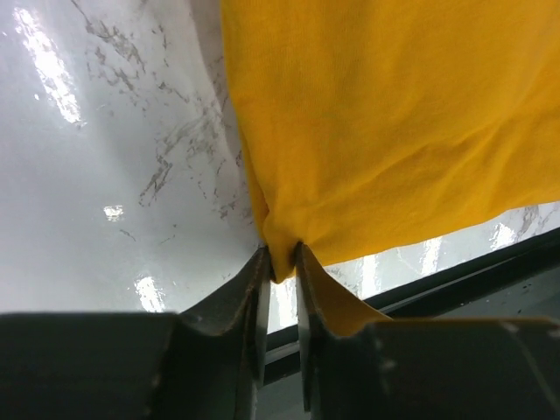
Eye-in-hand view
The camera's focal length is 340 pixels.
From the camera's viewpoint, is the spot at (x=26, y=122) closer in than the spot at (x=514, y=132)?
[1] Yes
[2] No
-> 1
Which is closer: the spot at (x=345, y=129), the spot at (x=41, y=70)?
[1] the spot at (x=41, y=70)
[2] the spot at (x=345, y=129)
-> 1
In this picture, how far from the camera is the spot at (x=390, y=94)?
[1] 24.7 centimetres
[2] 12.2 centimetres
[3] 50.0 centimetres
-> 2
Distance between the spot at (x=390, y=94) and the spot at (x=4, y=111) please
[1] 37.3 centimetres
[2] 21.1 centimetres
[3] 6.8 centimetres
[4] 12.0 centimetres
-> 4
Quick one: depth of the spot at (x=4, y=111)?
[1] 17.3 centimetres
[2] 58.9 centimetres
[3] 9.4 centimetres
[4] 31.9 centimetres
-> 3
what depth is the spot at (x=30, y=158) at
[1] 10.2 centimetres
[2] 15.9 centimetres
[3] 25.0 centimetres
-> 1
